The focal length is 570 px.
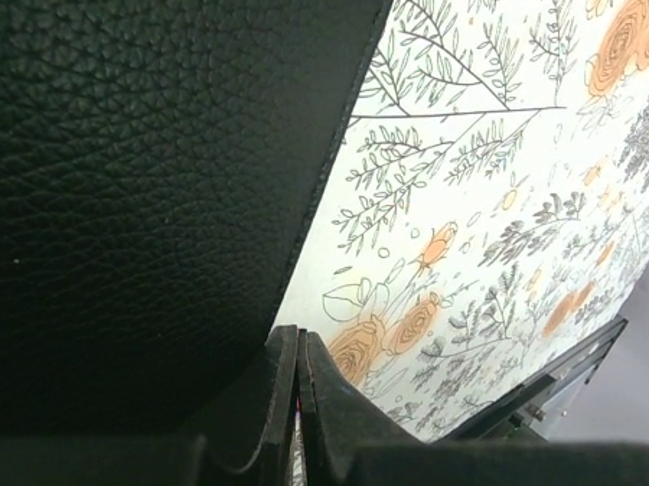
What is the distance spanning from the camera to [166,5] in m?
0.081

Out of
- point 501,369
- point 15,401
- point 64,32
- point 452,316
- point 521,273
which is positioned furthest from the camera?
point 501,369

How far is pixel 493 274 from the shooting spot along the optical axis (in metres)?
0.267

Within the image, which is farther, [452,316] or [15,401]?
[452,316]

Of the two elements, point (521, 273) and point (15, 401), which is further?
point (521, 273)

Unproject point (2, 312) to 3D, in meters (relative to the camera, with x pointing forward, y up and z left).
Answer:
(0.084, -0.011, 0.049)

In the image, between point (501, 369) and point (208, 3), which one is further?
point (501, 369)

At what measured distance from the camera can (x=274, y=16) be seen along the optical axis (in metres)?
0.097

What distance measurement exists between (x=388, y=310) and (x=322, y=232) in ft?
0.208

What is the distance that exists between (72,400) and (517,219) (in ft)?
0.671

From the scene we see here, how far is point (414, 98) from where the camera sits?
15.4 cm

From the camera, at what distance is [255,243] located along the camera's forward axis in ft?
0.399

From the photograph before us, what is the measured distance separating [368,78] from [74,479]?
0.395 feet

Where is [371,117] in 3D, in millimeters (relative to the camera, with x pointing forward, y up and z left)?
(144, 31, -12)

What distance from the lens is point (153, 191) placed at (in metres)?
0.094

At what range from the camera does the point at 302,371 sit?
110mm

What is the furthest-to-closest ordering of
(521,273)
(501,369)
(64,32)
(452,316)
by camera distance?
(501,369)
(521,273)
(452,316)
(64,32)

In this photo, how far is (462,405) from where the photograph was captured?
0.348 m

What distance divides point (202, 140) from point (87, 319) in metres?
0.037

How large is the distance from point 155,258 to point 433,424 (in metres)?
0.262

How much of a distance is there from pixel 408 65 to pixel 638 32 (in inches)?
6.13

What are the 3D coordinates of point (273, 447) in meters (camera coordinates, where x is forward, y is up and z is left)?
(0.072, -0.027, 0.007)

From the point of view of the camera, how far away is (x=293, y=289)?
156mm
